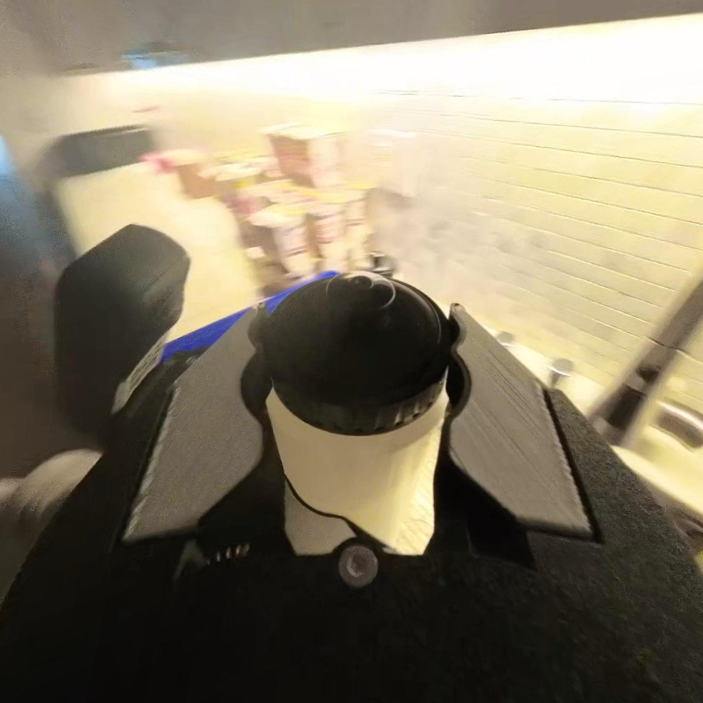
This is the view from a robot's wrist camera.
Find the depth of the spot at 154,300. Report lengths in cm.
12.2 cm
What's the as-the-crow-flies distance from the black domed lid at 350,352 to the black rounded block at 116,320, in cm?
7.8 cm
What is the depth value of the black domed lid at 350,352, in cm?
10.8 cm
The spot at 40,311 vs the black rounded block at 116,320: is the first one farther from the camera?
yes
